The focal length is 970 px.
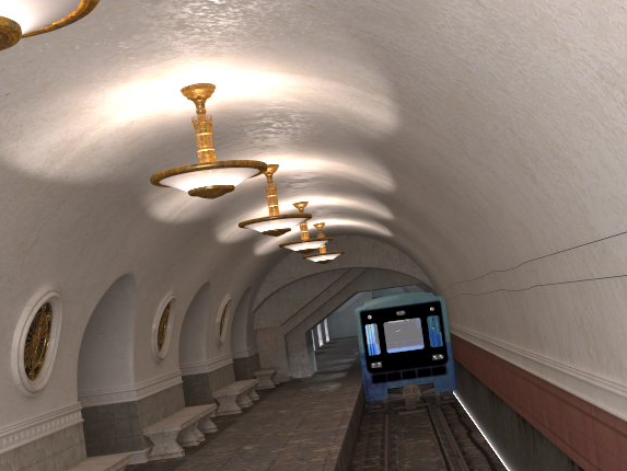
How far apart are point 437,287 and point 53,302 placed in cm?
1583

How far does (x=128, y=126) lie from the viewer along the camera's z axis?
9.02 meters

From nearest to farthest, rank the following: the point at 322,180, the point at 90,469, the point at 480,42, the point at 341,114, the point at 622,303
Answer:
the point at 480,42, the point at 622,303, the point at 341,114, the point at 90,469, the point at 322,180

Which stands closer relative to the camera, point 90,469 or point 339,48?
point 339,48

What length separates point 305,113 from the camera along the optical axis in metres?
9.61

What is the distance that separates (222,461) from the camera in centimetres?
1389

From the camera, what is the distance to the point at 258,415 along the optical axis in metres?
19.9

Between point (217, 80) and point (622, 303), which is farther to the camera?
point (217, 80)

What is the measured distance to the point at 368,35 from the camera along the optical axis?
6137 mm

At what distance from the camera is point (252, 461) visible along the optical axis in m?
13.5

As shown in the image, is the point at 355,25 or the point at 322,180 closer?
the point at 355,25

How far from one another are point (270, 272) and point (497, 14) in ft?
76.6

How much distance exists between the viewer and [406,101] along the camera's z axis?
24.6 ft

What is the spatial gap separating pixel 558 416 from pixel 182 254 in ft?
27.2

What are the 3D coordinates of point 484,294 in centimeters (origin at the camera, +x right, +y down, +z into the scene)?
(249, 85, 1408)

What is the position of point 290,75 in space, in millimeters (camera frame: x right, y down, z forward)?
(-184, -1295, 8003)

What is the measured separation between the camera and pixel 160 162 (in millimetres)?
10849

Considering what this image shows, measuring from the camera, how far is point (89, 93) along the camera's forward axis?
772 centimetres

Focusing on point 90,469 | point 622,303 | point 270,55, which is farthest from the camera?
point 90,469

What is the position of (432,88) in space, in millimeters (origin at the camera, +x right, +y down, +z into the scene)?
(804, -985, 6598)

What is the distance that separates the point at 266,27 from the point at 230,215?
32.3 feet

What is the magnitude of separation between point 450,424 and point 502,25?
710 inches

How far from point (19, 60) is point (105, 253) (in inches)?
231
